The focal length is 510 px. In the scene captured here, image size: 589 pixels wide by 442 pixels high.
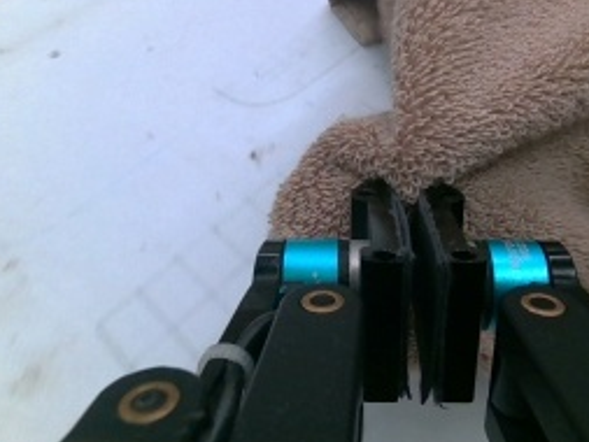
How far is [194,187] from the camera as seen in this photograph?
0.785ft

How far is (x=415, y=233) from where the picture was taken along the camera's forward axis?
0.312 feet

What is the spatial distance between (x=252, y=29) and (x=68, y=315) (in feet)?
0.62

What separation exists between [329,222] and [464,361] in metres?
0.05

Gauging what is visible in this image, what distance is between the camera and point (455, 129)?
0.11m

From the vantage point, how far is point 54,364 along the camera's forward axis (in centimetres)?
20.1

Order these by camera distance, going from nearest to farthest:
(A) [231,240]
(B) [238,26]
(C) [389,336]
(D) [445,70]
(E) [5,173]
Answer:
(C) [389,336] → (D) [445,70] → (A) [231,240] → (E) [5,173] → (B) [238,26]

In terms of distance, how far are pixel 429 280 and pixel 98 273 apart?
172 mm

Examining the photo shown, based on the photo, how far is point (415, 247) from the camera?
0.307 ft

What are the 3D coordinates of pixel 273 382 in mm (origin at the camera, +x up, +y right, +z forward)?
(-18, -2, 58)

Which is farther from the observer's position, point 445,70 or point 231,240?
point 231,240

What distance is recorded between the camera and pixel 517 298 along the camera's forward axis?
7.0cm

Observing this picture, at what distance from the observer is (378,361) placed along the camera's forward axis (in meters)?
0.09

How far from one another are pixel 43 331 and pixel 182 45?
17.5 centimetres

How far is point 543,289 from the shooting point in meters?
0.07

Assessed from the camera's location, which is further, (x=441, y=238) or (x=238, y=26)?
(x=238, y=26)

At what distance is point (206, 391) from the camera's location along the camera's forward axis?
6.1 centimetres

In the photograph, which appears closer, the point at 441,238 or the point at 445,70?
the point at 441,238

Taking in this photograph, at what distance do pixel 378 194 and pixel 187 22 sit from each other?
0.827 feet

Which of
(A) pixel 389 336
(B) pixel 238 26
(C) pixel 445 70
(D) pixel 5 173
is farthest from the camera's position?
(B) pixel 238 26

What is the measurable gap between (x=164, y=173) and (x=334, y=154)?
14.8cm

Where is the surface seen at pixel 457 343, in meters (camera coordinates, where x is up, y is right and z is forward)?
(-0.020, 0.027, 0.080)

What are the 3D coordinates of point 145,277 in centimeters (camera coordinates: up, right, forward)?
(-2.3, -6.0, 21.6)
